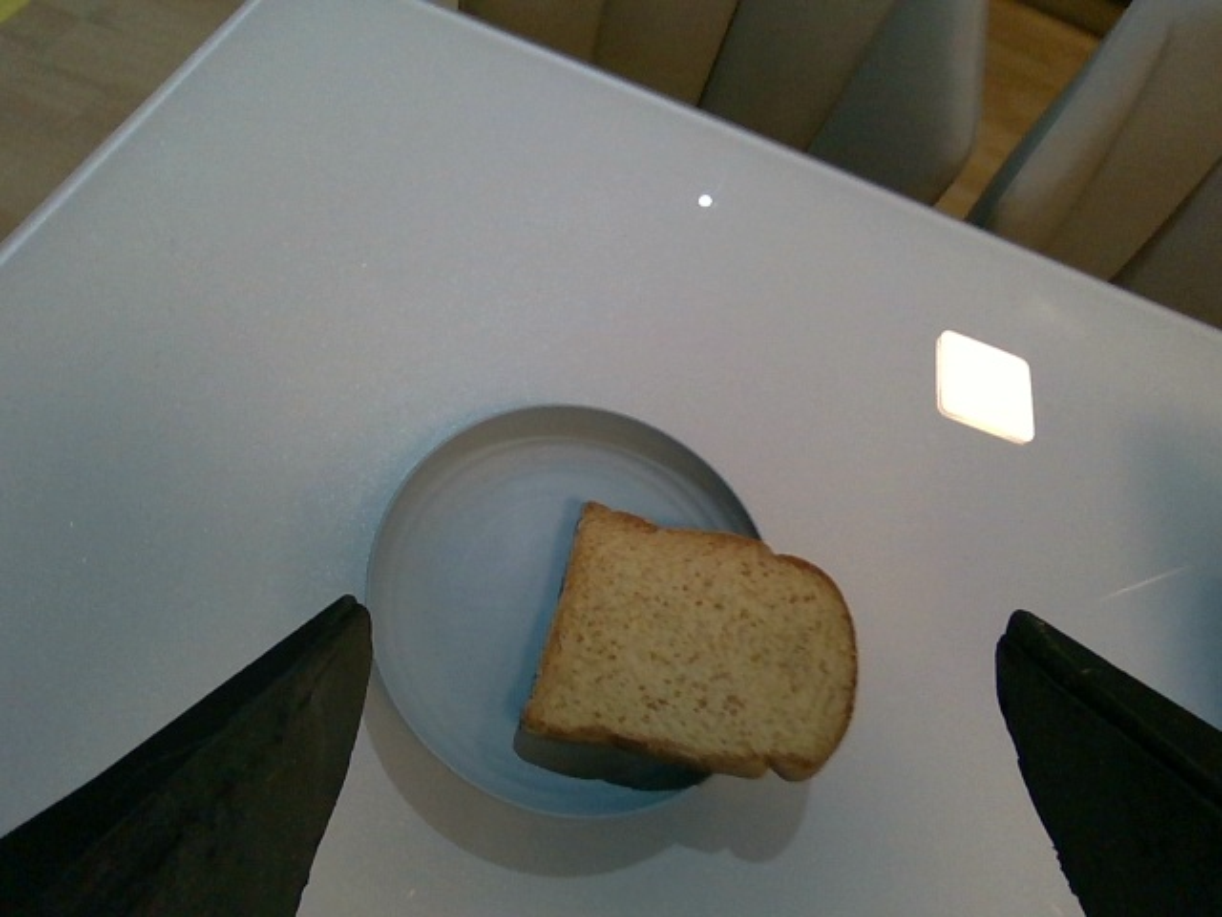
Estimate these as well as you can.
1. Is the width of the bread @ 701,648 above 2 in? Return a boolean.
true
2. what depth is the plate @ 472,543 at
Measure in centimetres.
It's 37.1 cm away.
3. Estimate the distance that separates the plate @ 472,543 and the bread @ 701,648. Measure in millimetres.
I'd say 120 mm.
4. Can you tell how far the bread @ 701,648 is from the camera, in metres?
0.342 m or so.
